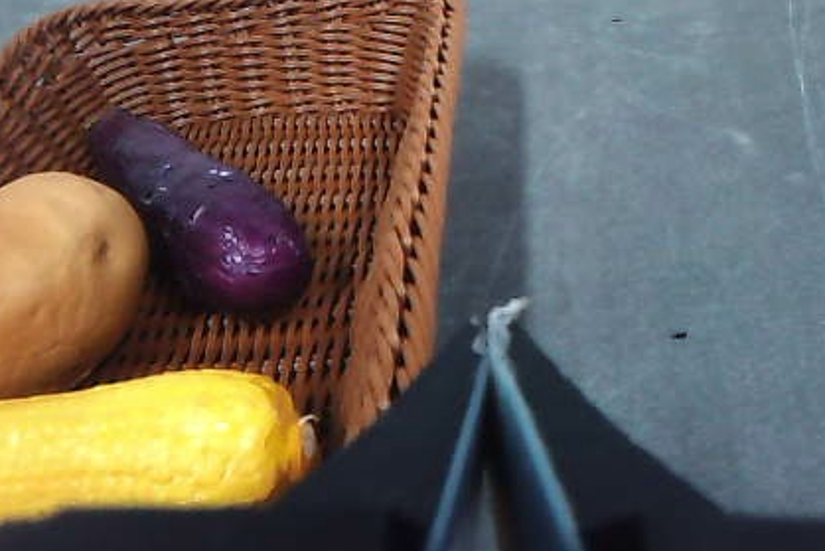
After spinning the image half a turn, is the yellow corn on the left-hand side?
no
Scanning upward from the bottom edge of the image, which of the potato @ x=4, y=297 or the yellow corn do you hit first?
the yellow corn
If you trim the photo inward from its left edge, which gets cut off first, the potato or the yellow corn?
the potato
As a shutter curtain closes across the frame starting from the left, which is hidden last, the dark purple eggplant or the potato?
the dark purple eggplant
